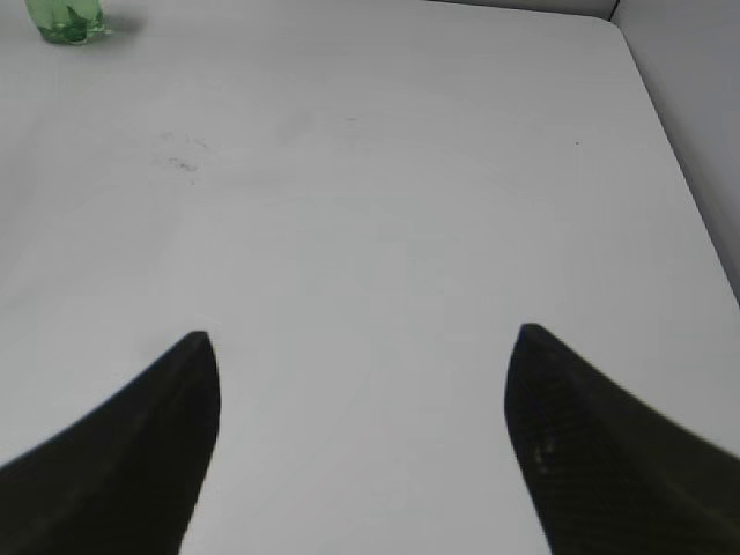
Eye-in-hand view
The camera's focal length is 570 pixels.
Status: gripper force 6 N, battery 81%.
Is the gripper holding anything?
No, it's empty.

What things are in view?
A pale grey surface with a few dark marks, part of a green translucent object at the top left, and two dark gripper fingers.

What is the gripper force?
The gripper force is 6 N.

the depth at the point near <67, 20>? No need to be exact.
around 51 centimetres

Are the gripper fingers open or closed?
Open, spread wide apart.

